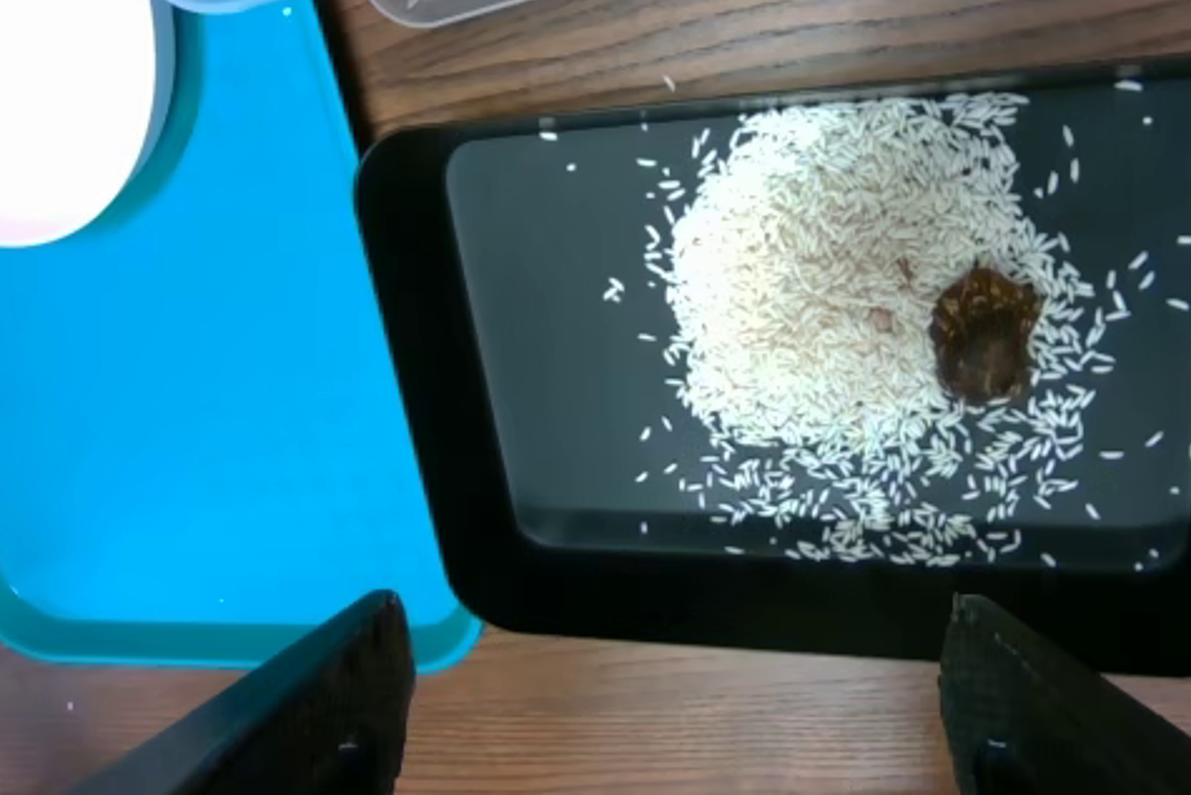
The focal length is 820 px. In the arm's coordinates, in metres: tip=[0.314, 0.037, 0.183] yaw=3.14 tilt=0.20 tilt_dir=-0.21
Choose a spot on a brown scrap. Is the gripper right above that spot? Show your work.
Brown scrap: at (984, 329)
Spot straight below the gripper: (789, 236)
Gap right in the picture: about 0.061 m
Gap up in the picture: about -0.022 m
Picture right, in the arm's axes = (cos(yaw), sin(yaw)) = (cos(3.14), sin(3.14)) = (-1.000, 0.002)
Picture up, in the arm's axes = (-sin(yaw), cos(yaw)) = (-0.002, -1.000)
Move = gap right * picture right + gap up * picture up = 0.061 * (-1.000, 0.002) + (-0.022) * (-0.002, -1.000) = (-0.061, 0.022) m
New position = tip + move = (0.314, 0.037) + (-0.061, 0.022) = (0.253, 0.059) m
Length of the move = sqrt((-0.061)^2 + 0.022^2) = 0.065 m
Lined up (within 0.02 m)? 0.065 >= 0.02, so no
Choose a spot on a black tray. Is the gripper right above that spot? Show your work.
Black tray: at (419, 394)
Spot straight below the gripper: (789, 236)
Gap right in the picture: about -0.123 m
Gap up in the picture: about -0.057 m
Picture right, in the arm's axes = (cos(yaw), sin(yaw)) = (cos(3.14), sin(3.14)) = (-1.000, 0.002)
Picture up, in the arm's axes = (-sin(yaw), cos(yaw)) = (-0.002, -1.000)
Move = gap right * picture right + gap up * picture up = -0.123 * (-1.000, 0.002) + (-0.057) * (-0.002, -1.000) = (0.123, 0.057) m
New position = tip + move = (0.314, 0.037) + (0.123, 0.057) = (0.437, 0.094) m
Length of the move = sqrt(0.123^2 + 0.057^2) = 0.136 m
Lined up (within 0.02 m)? 0.136 >= 0.02, so no
